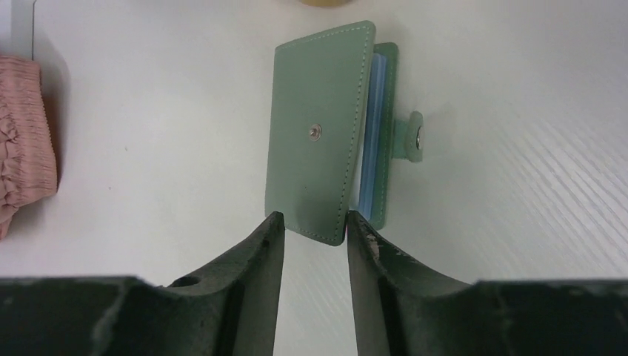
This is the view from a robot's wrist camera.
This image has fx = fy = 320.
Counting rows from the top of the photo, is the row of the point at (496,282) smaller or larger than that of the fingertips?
larger
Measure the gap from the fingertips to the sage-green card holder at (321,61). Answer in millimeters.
76 mm
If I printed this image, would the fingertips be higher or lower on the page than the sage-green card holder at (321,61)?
lower
